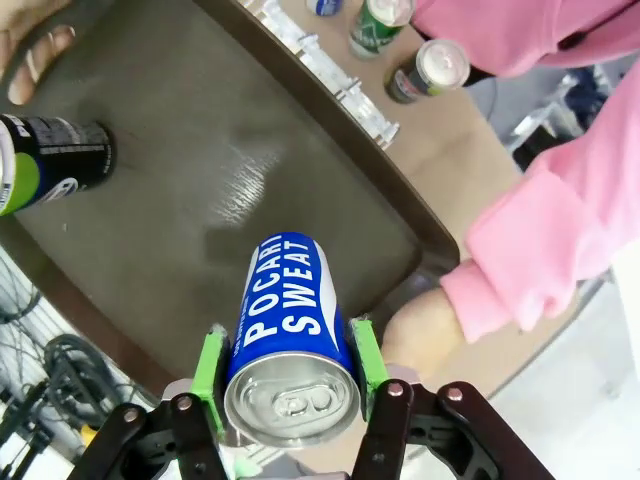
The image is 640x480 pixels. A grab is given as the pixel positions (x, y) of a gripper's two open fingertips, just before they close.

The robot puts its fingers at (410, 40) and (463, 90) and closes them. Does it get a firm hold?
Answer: Yes

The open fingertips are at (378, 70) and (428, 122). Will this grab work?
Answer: No

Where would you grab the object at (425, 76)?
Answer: [[415, 39], [451, 99]]

